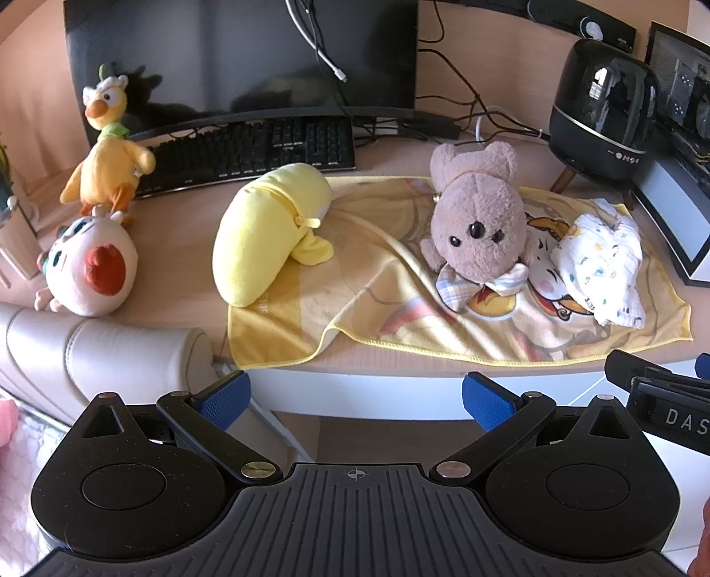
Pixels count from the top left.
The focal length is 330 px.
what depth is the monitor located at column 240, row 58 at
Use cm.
42.6 centimetres.
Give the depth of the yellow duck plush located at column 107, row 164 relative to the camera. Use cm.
40.2 centimetres.
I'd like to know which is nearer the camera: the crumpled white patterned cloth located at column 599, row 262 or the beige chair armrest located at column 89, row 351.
The beige chair armrest.
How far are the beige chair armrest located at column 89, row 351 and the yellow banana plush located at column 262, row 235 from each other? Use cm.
23.4 centimetres.
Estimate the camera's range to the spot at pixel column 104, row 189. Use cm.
40.7 centimetres.
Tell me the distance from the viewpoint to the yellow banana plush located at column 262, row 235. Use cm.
32.4 centimetres.
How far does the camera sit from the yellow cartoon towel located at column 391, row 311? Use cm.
35.6 centimetres.
